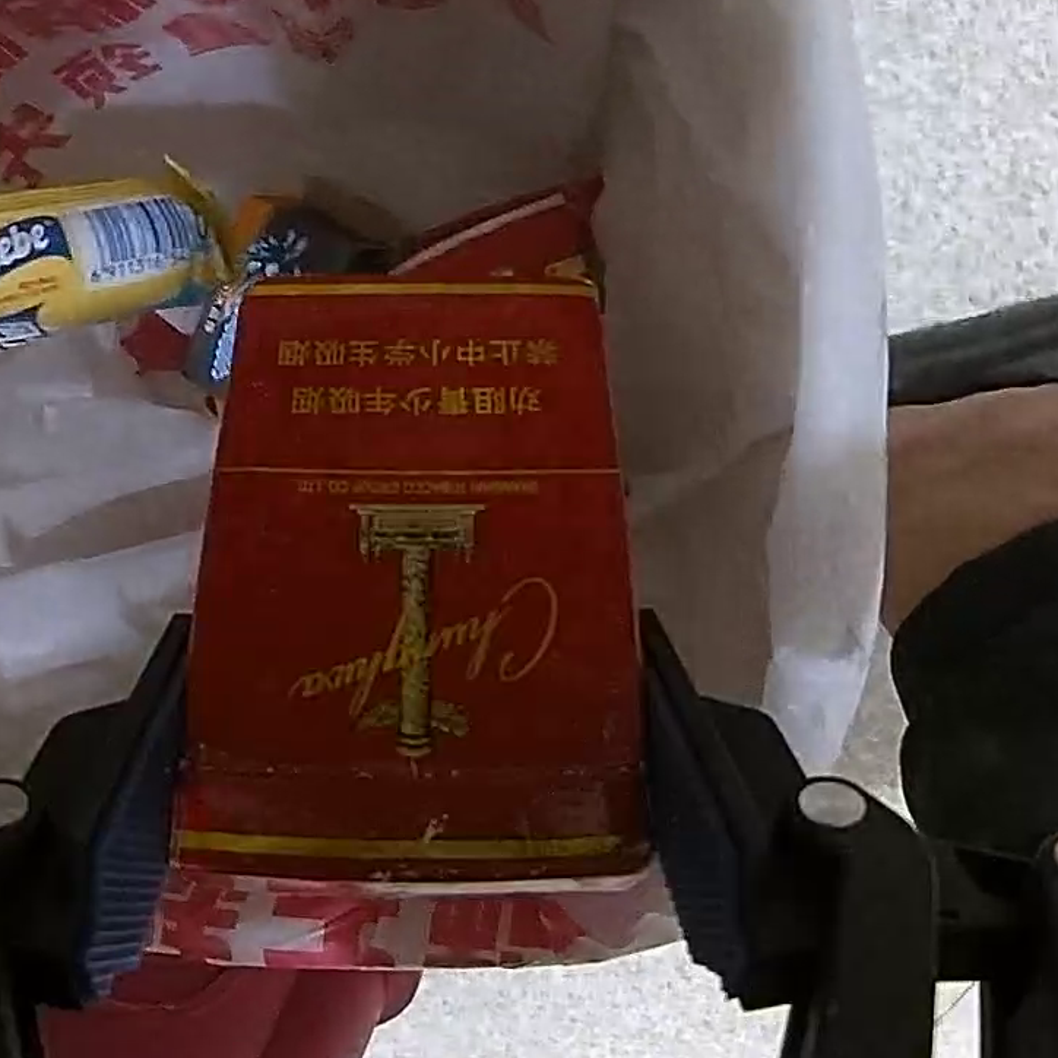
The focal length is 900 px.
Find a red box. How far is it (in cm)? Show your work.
Position in the image: (415, 626)
Endpoints: (198, 577), (629, 584)
Apparent span = √((629 − 198)² + (584 − 577)²) = 431 px
Actual span ≈ 5.3 cm
Depth = focal length × actual span / apparent span = 900 × 5.3 / 431 = 11.1 cm
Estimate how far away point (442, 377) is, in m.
0.12
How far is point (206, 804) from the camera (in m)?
0.09
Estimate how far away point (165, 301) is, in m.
0.16
